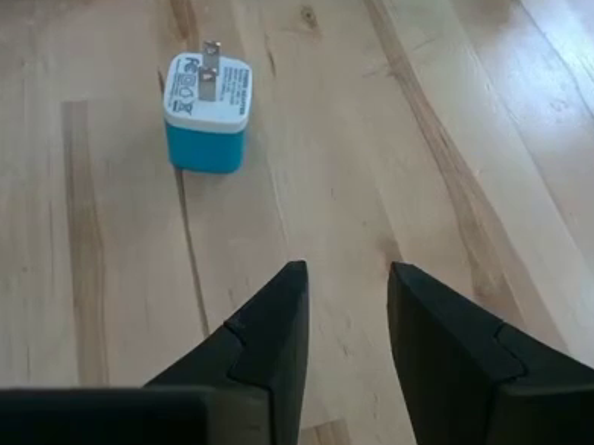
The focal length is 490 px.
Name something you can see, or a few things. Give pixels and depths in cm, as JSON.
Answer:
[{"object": "small white-and-blue plug cube", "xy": [207, 113], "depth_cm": 18.5}]

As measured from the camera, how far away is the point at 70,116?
0.719 feet

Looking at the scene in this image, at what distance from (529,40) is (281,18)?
15.1 centimetres

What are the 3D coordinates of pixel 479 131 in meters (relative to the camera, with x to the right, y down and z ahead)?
(0.095, -0.047, 0.252)

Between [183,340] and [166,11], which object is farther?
[166,11]

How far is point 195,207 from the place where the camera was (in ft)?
0.686

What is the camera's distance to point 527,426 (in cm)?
5.6

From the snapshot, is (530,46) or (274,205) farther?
(530,46)

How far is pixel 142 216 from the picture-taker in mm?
204

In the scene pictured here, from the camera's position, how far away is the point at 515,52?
0.930 ft

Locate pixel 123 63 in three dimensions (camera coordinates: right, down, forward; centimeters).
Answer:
(-8.2, -7.6, 23.6)

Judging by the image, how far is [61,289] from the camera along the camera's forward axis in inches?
7.32

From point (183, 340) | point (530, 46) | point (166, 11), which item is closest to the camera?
point (183, 340)

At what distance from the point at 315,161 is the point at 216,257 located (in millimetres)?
65

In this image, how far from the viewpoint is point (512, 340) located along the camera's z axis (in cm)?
7.2

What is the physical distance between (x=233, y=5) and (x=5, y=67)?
115 millimetres

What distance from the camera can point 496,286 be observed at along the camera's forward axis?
21.4 centimetres

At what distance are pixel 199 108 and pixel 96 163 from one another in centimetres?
5.8
